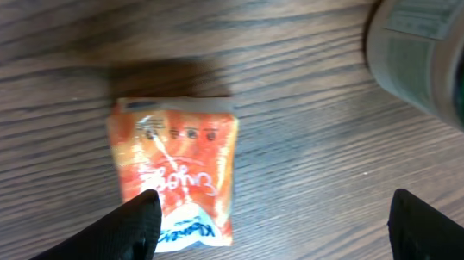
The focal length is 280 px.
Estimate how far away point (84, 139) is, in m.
0.132
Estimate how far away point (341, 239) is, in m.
0.207
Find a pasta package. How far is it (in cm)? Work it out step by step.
Position in the image: (172, 134)
Edge pixels: (119, 175), (231, 173)
Size in pixels = √((231 - 119)² + (175 - 173)²) = 112 px
Actual size ≈ 4.6 cm
Depth = focal length × actual size / size in pixels = 280 × 4.6 / 112 = 11.5 cm
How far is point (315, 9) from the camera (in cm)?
13.5
